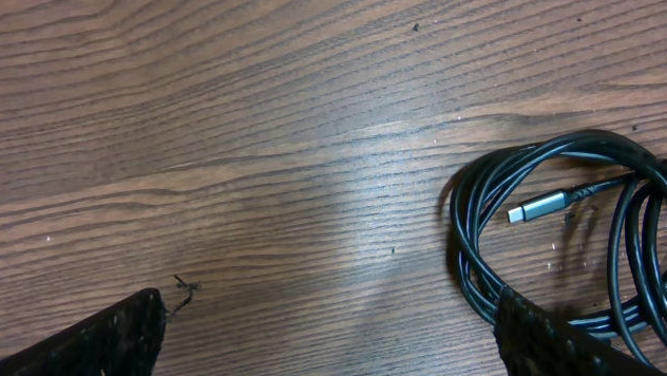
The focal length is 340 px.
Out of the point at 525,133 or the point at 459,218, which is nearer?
the point at 459,218

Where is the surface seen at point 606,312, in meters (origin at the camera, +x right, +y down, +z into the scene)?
(0.129, 0.059, 0.160)

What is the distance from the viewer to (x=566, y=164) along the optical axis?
0.19 meters

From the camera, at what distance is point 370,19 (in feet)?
0.65

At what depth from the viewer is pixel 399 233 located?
187mm

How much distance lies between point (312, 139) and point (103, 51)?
0.424ft

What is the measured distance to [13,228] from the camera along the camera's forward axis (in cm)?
18.4

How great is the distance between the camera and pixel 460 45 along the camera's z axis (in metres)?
0.20

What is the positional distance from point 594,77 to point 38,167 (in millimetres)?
318

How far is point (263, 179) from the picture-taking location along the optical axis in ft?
0.62

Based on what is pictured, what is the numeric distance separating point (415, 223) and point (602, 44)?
0.503ft

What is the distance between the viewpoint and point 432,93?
0.637 feet

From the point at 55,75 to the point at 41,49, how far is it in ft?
0.06

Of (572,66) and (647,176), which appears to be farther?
(572,66)

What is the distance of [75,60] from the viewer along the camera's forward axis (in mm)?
192

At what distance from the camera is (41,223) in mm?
184

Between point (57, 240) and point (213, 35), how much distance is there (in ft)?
0.46

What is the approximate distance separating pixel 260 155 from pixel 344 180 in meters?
0.05

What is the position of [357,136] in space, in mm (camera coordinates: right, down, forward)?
(13, -28, 191)

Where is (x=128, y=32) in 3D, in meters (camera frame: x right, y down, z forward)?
(-0.117, -0.089, 0.194)
